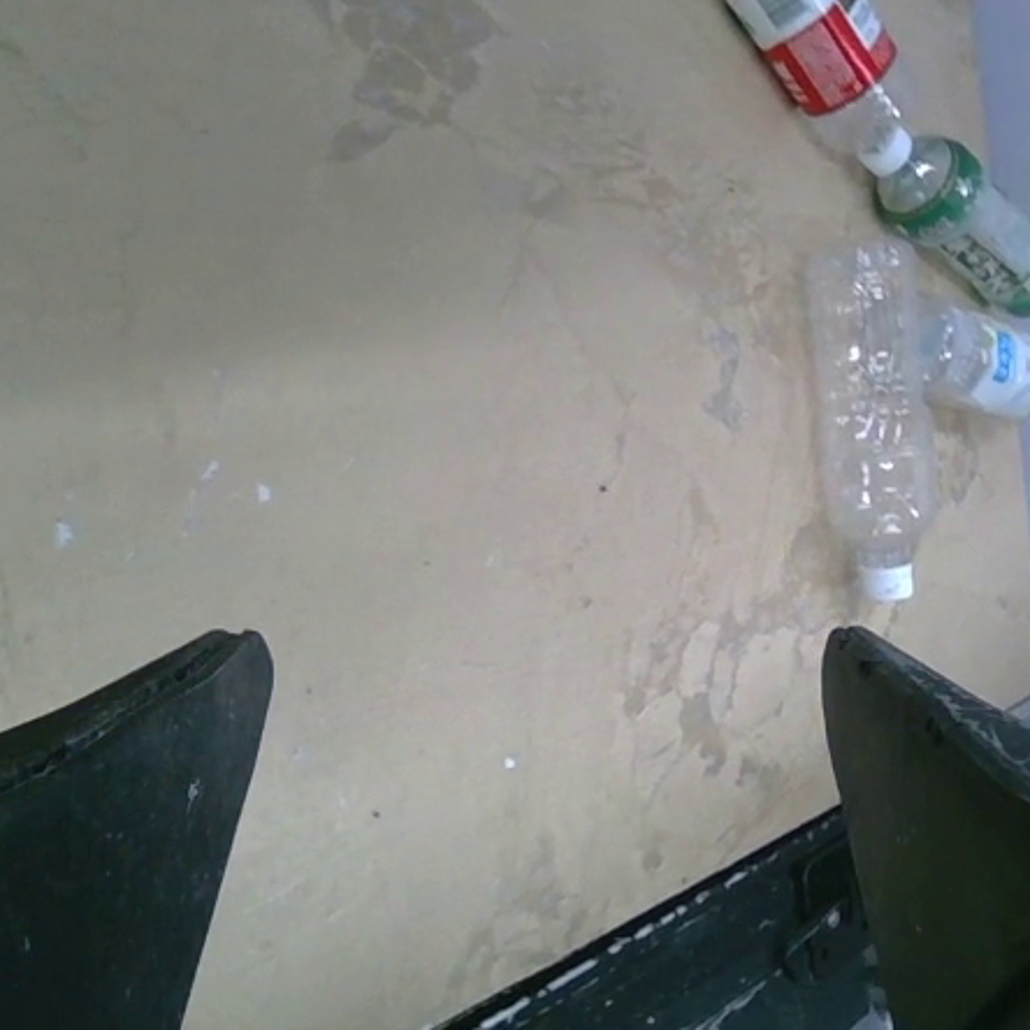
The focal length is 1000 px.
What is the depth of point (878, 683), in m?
0.12
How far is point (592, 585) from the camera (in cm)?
48.7
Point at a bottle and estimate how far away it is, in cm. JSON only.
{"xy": [875, 421], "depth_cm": 57.4}
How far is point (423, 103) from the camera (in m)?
0.44
